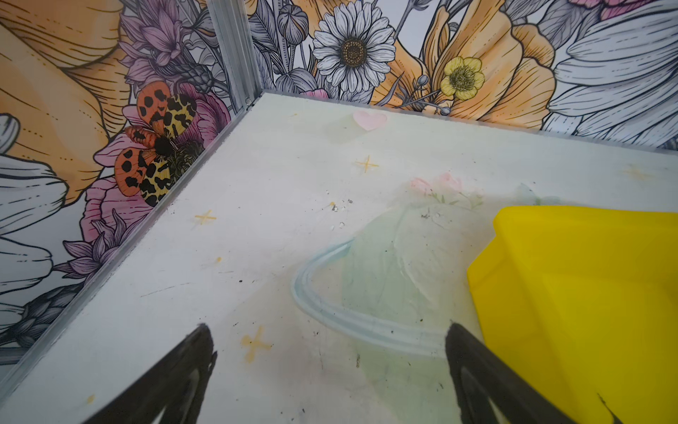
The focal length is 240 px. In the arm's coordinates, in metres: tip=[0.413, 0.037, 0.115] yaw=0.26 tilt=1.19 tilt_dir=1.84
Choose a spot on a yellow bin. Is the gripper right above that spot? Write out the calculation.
Yellow bin: pixel (573, 277)
Going straight down, the gripper lands at: (330, 382)
Offset right in the image ≈ 0.219 m
Offset up in the image ≈ 0.070 m
Image right, in the arm's axes = (cos(yaw), sin(yaw)) = (cos(0.26), sin(0.26)) = (0.966, 0.257)
Image up, in the arm's axes = (-sin(yaw), cos(yaw)) = (-0.257, 0.966)
Move = offset right * image right + offset up * image up = 0.219 * (0.966, 0.257) + 0.070 * (-0.257, 0.966) = (0.194, 0.124) m
New position = tip + move = (0.413, 0.037) + (0.194, 0.124) = (0.607, 0.161) m
Length of the move = sqrt(0.194^2 + 0.124^2) = 0.230 m
Lined up (within 0.02 m)? 0.230 >= 0.02, so no
